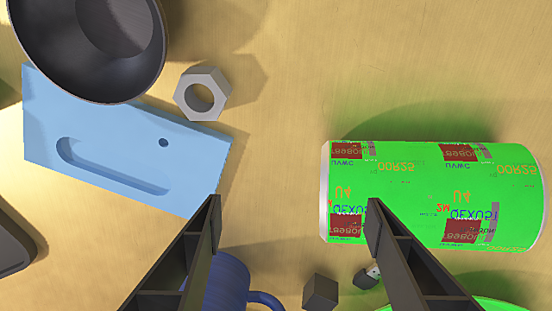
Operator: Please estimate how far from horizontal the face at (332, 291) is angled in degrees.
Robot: approx. 90°
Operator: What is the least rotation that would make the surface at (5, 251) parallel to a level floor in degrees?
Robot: approx. 0°
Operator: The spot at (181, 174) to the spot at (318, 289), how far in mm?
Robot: approx. 151 millimetres
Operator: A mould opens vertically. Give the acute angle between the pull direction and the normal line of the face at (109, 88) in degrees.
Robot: approx. 61°
